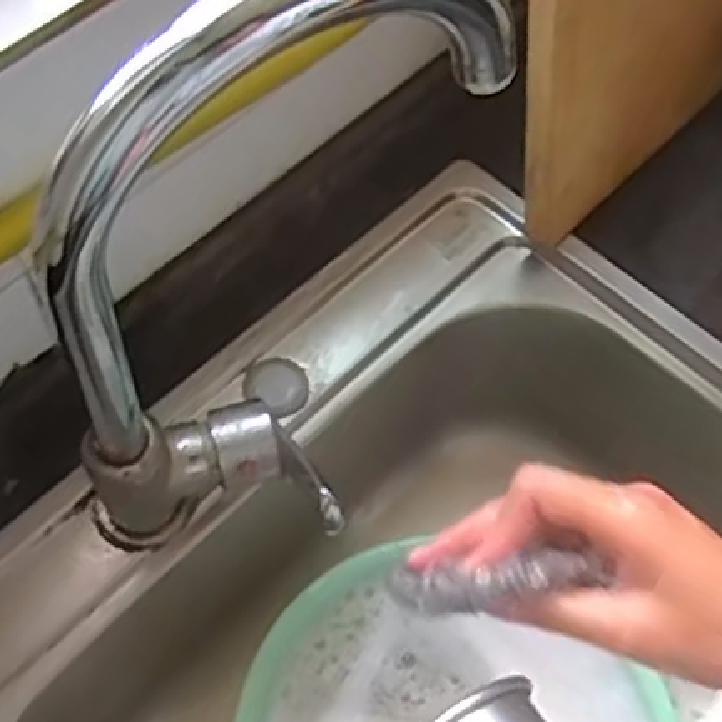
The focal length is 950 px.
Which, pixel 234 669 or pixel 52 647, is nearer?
pixel 52 647

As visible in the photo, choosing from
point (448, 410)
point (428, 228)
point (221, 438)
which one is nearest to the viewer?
point (221, 438)

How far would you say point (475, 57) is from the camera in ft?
1.112

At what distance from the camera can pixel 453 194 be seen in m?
0.653

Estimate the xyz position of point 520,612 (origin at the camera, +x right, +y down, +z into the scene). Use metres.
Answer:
(0.061, 0.097, 0.368)

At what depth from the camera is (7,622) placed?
515 mm

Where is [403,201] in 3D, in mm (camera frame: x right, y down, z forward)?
(29, -109, 645)

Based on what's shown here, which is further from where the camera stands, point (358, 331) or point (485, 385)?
point (485, 385)

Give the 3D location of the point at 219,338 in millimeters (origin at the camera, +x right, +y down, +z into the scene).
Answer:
(-89, -14, 594)

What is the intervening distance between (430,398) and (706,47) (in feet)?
1.026

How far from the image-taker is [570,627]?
0.357 m

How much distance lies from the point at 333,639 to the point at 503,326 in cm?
23.6

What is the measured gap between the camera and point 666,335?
0.604 metres

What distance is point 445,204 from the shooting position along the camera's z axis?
65.0 centimetres

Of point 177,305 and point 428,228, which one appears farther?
point 428,228

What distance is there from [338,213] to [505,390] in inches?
7.00

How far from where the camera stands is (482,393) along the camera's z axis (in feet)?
2.274

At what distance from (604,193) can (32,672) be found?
17.70 inches

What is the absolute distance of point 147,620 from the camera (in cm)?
66.6

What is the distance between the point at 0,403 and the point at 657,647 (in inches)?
14.23

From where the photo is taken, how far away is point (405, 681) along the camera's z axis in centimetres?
58.5

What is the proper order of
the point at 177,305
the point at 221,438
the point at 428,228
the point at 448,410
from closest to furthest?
1. the point at 221,438
2. the point at 177,305
3. the point at 428,228
4. the point at 448,410

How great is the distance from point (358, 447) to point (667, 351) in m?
0.251
